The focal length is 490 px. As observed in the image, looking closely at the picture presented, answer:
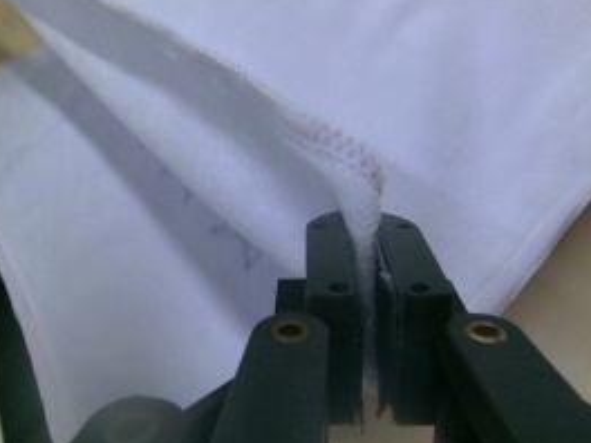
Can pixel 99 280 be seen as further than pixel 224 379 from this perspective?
Yes

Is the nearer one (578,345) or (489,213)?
(578,345)

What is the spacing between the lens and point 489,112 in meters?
0.23

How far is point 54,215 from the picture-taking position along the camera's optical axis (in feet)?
0.86

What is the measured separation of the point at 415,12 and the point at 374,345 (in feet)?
0.82

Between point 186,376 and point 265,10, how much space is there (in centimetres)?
23.6

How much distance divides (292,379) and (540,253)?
0.482 ft

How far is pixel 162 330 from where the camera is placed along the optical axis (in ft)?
0.68

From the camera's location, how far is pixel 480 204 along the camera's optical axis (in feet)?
0.65

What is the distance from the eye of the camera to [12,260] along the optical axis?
0.822 feet

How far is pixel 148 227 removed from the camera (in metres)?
0.24

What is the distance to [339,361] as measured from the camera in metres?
0.08

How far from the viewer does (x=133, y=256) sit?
9.10 inches

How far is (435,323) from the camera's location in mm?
76

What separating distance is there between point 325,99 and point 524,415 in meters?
0.22

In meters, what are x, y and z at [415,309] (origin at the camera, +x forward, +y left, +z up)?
(0.076, -0.019, -0.014)

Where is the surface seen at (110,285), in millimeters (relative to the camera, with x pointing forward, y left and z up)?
(226, 84, -29)

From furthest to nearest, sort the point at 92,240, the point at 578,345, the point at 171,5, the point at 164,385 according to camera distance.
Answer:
the point at 171,5 > the point at 92,240 > the point at 164,385 > the point at 578,345

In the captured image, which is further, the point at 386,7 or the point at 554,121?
the point at 386,7

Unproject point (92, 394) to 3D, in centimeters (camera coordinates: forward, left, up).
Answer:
(19.7, 8.1, -6.9)

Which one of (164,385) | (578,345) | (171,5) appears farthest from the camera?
(171,5)

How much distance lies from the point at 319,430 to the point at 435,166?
0.18m

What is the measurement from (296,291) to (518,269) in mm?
119
